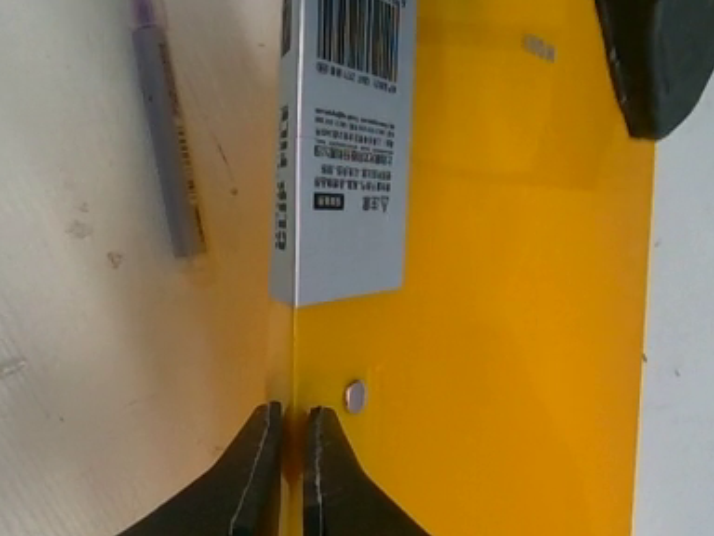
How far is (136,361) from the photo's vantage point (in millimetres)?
252

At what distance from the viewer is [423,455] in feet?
0.604

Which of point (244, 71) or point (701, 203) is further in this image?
point (701, 203)

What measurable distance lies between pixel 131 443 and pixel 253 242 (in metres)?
0.084

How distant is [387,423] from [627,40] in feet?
0.314

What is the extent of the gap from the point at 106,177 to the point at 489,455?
154 mm

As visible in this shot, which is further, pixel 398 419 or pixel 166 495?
pixel 166 495

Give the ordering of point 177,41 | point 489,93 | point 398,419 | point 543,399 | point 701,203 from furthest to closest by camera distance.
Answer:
point 701,203 → point 177,41 → point 543,399 → point 489,93 → point 398,419

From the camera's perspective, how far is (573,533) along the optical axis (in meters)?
0.242

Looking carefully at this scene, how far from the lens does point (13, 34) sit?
23.6 centimetres

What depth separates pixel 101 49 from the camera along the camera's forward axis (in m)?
0.246

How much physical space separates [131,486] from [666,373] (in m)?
0.245

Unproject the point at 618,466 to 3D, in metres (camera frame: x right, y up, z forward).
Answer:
(0.094, -0.071, 0.259)

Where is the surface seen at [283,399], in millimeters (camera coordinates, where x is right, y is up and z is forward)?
(-16, -28, 153)

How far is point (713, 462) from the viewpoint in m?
0.355

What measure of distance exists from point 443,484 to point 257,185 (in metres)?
0.130

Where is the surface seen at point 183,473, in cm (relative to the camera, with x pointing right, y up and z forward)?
(-6.4, -7.5, 25.8)

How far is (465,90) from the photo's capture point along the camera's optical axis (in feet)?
0.638

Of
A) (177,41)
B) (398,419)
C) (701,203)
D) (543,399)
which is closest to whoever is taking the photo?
(398,419)

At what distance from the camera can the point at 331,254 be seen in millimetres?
155

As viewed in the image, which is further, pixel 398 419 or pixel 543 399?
pixel 543 399

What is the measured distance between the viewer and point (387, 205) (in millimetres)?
169

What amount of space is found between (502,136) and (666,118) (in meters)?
0.066
